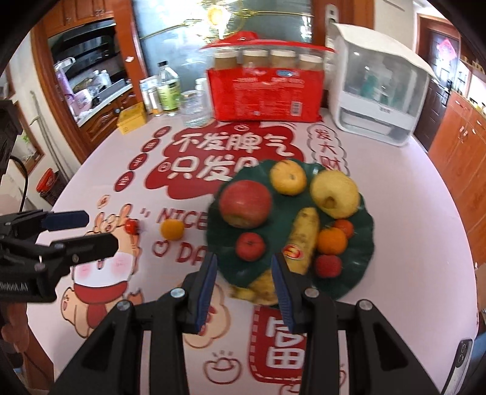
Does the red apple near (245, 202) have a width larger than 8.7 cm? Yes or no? No
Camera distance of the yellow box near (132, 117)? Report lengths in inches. 19.3 in
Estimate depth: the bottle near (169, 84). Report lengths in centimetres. 44.9 cm
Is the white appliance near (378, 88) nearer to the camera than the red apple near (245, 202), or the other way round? The red apple
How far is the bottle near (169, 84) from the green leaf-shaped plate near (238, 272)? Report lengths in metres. 0.568 m
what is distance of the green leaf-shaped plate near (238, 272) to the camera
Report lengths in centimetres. 20.7 cm
